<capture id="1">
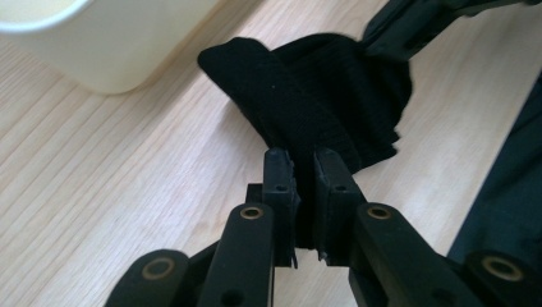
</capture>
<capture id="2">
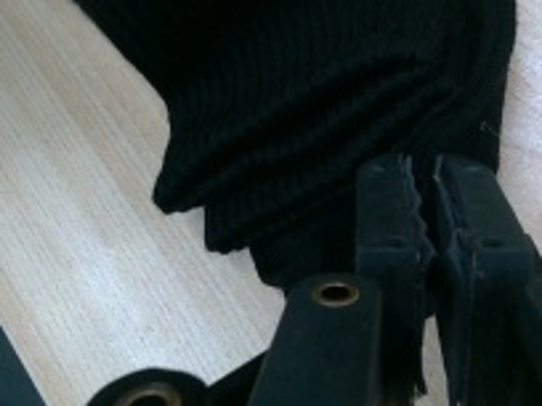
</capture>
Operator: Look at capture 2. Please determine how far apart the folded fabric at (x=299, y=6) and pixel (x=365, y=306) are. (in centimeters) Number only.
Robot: 6.8
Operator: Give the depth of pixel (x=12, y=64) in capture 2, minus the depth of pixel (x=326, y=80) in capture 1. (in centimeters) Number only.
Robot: 3.0
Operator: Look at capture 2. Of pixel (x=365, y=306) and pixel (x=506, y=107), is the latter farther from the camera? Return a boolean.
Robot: true
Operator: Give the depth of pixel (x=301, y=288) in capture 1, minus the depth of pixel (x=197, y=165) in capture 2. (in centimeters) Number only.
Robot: 5.0
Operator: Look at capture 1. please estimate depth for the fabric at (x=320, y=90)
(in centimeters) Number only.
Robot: 16.4
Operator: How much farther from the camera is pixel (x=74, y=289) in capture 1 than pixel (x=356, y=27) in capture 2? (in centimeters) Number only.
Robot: 4.3
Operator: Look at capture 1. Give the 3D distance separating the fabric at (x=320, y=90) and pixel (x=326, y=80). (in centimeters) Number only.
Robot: 0.7
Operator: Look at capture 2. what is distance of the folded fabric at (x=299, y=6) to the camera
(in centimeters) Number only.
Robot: 11.1
